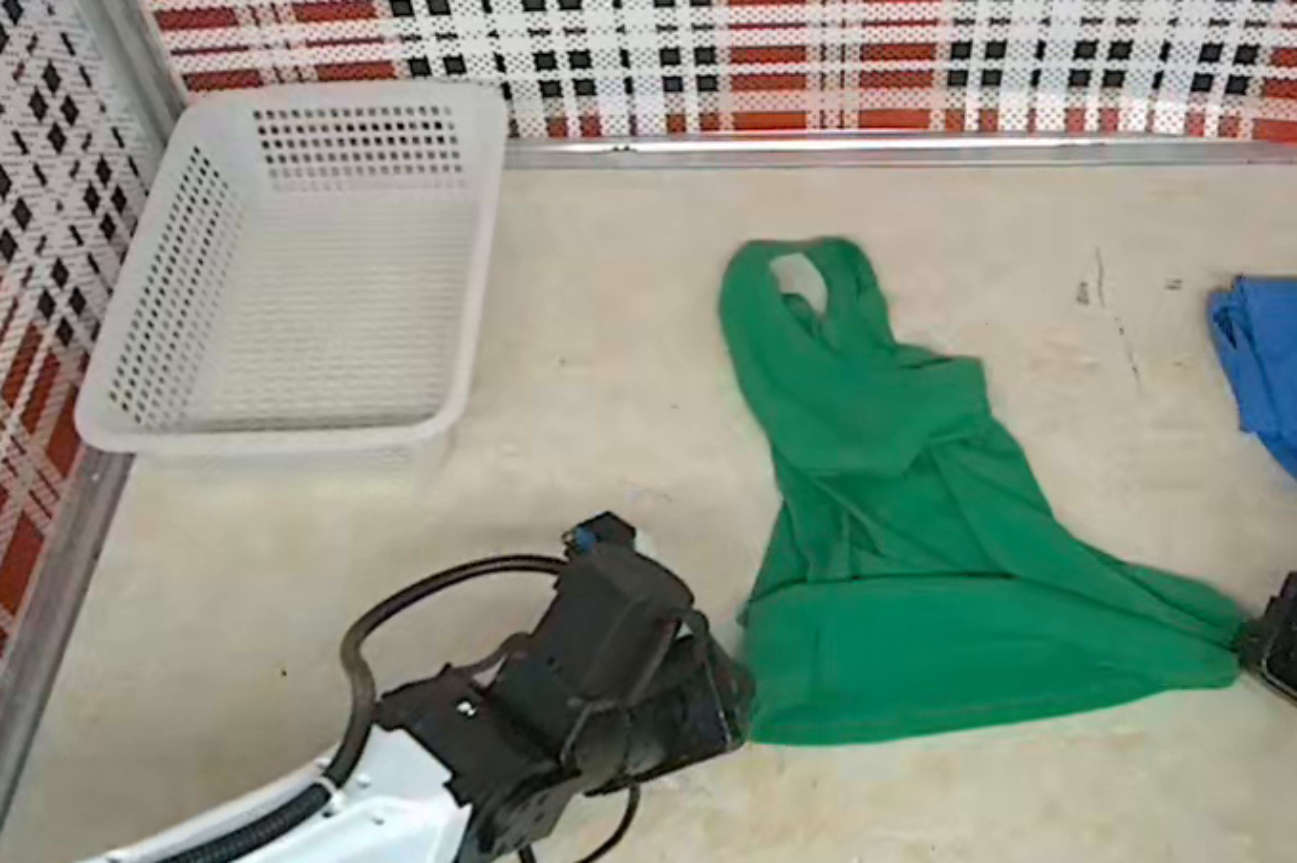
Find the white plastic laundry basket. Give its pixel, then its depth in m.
(304, 272), 1.152 m
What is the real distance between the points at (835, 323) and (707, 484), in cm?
16.9
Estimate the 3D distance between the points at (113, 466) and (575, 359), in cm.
35.3
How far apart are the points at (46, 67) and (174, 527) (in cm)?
36.8
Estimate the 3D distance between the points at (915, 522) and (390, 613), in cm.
37.8
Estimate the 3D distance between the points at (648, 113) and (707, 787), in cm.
62.2
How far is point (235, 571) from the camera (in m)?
0.982
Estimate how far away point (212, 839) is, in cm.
50.1
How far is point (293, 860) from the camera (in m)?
0.521
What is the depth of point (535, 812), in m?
0.630
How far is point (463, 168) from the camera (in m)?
1.177
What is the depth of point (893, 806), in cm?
88.1
